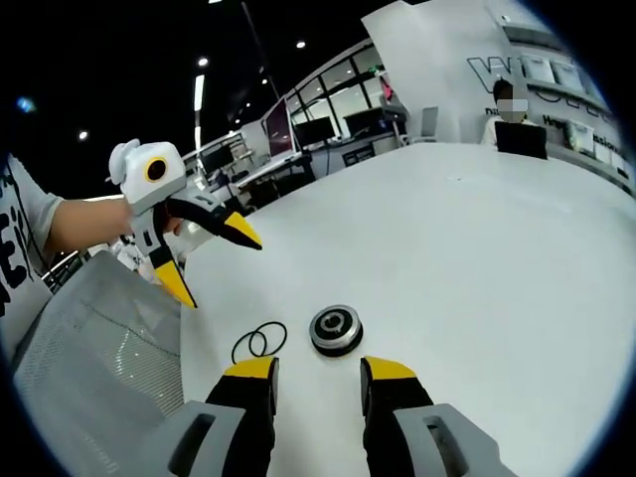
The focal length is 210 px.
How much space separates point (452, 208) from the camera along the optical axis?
270 millimetres

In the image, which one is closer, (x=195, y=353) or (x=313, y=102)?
(x=195, y=353)

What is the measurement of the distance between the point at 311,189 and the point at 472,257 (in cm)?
50.4

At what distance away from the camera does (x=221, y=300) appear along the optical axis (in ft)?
0.896

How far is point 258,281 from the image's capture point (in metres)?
0.282

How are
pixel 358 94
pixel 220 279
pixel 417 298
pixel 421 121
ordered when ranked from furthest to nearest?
1. pixel 358 94
2. pixel 421 121
3. pixel 220 279
4. pixel 417 298

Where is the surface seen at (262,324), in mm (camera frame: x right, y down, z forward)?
(-61, 76, 209)

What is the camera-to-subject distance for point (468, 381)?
95 millimetres

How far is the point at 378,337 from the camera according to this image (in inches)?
6.11

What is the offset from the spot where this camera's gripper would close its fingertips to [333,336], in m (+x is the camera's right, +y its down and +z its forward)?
(0.006, 0.001, 0.025)

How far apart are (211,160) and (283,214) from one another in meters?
2.670

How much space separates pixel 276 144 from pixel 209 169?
2290mm

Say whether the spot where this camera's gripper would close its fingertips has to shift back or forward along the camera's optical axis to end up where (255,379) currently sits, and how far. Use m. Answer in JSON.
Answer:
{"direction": "back", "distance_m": 0.047}

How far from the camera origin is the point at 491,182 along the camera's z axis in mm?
297

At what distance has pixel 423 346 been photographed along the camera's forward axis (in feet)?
0.435

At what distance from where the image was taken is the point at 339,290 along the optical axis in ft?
0.710

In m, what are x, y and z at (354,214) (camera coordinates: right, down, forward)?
(0.060, -0.069, 0.361)

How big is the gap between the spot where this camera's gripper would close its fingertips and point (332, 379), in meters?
0.035

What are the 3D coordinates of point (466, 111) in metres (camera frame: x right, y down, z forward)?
(1.243, -1.202, 1.147)

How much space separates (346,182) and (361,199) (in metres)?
0.173

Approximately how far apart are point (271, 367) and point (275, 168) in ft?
2.198

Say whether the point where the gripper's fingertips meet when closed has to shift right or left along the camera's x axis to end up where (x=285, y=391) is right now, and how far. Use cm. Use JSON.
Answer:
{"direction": "left", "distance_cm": 3.1}

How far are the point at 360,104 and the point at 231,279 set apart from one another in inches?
125.92

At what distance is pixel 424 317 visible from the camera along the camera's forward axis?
0.153 meters

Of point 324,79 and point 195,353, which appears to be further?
point 324,79

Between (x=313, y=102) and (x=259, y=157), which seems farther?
(x=259, y=157)

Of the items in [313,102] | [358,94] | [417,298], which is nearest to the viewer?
[417,298]
